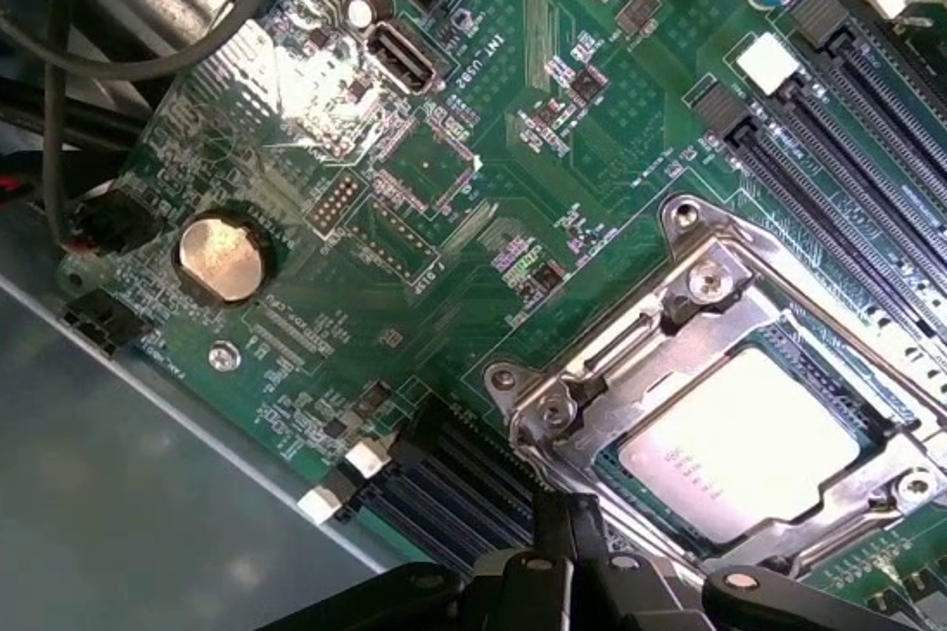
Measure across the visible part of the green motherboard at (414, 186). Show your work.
Physical span ≈ 17.3 cm
Opposite edges: (116, 186), (932, 186)
Apparent span = 932 − 116 = 816 px
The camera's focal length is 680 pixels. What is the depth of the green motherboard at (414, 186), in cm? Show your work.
Distance = focal length × physical span / apparent span = 680 × 17.3 / 816 = 14.4 cm
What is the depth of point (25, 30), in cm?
10.3
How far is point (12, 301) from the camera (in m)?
0.16
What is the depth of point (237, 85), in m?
0.14
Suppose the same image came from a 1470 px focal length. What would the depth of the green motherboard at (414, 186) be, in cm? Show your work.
Distance = focal length × physical span / apparent span = 1470 × 17.3 / 816 = 31.2 cm
